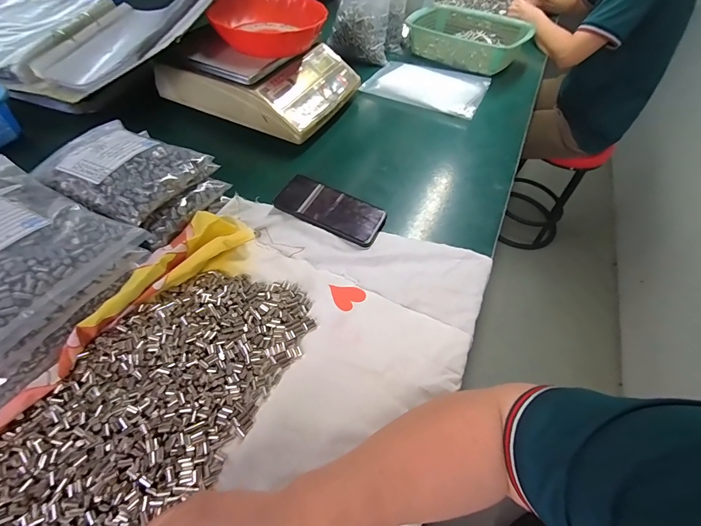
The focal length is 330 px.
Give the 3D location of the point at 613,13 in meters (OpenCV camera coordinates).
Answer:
(0.660, -0.626, 0.826)

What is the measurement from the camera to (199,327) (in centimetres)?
36.6

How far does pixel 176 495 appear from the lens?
282 millimetres

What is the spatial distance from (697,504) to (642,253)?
65.40 inches

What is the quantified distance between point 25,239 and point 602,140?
56.24 inches

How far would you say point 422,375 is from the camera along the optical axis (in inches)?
14.21

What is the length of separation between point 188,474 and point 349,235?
32.5 centimetres

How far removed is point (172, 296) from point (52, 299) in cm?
10.9

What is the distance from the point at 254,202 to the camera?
50.7cm

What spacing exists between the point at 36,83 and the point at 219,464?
755 millimetres

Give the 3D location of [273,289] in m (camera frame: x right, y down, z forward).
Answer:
(-0.098, 0.033, 0.417)

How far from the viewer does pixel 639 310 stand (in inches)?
47.86

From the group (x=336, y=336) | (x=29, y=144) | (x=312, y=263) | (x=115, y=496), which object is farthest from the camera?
(x=29, y=144)

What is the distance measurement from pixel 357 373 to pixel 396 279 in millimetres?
134

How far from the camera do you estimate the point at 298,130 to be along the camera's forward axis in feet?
1.882

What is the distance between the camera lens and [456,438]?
263mm

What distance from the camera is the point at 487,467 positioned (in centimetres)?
25.6

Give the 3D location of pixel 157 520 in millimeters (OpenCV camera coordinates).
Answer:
(-132, 176, 224)

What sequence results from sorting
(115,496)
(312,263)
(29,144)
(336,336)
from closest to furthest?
(115,496) < (336,336) < (312,263) < (29,144)

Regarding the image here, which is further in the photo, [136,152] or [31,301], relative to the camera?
[136,152]

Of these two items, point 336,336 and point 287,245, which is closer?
point 336,336

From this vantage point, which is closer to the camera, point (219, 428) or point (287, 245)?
point (219, 428)

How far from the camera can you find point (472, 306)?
0.422 meters
